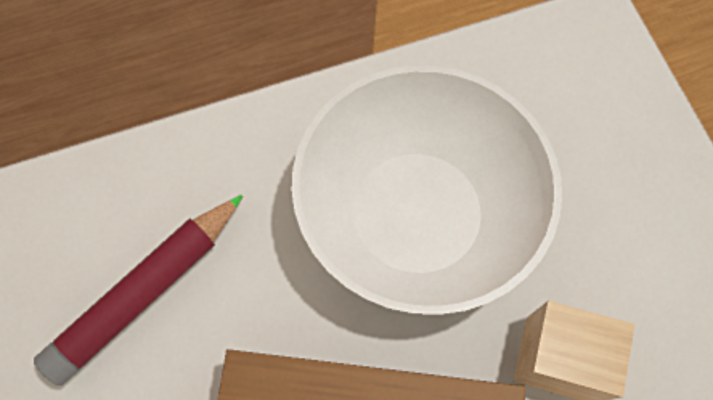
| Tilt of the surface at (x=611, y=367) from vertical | 90° |
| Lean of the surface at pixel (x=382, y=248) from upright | 89° |
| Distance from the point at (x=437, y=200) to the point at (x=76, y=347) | 6 in |
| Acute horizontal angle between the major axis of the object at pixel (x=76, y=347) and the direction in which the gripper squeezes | 45° |
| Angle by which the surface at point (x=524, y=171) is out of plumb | 28° |
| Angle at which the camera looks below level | 68° |
